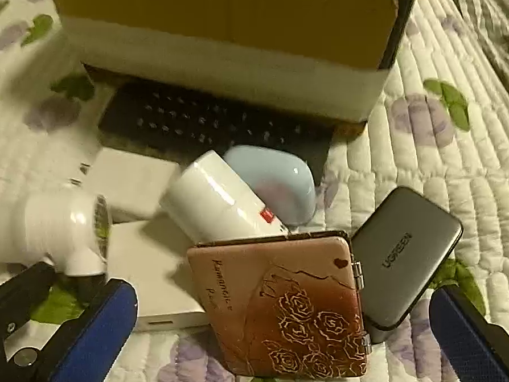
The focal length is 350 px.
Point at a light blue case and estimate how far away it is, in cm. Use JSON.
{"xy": [274, 184], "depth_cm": 18.3}
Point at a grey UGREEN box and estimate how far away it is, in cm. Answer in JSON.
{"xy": [402, 255], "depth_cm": 14.8}
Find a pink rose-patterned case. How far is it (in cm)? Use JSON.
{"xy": [286, 307], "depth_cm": 13.1}
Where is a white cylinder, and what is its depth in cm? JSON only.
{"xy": [217, 198], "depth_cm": 14.7}
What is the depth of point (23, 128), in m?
0.196
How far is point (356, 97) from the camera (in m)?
0.182
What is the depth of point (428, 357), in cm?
14.7
